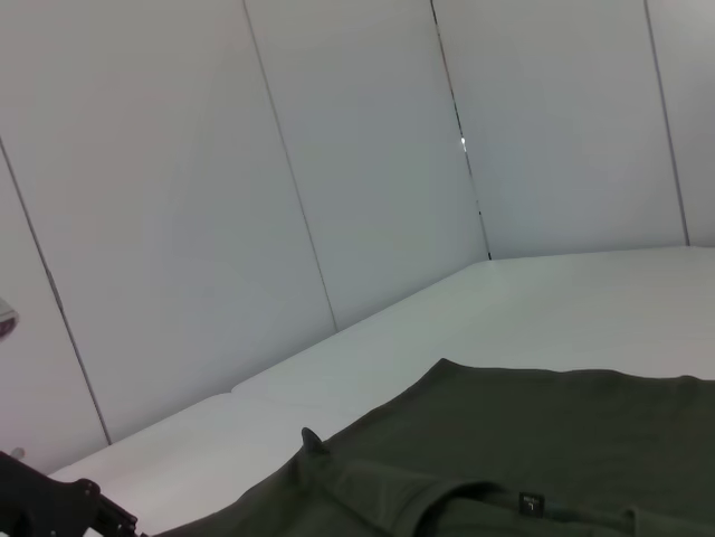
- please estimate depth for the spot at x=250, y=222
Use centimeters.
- 100 cm.
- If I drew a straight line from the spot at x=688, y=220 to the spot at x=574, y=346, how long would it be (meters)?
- 0.37 m.
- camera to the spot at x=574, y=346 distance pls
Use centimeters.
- 75 cm.
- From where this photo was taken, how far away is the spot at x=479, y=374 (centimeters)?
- 74 cm.
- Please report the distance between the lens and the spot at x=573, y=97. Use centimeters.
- 106 cm.
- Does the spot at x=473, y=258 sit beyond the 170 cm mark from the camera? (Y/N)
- N.
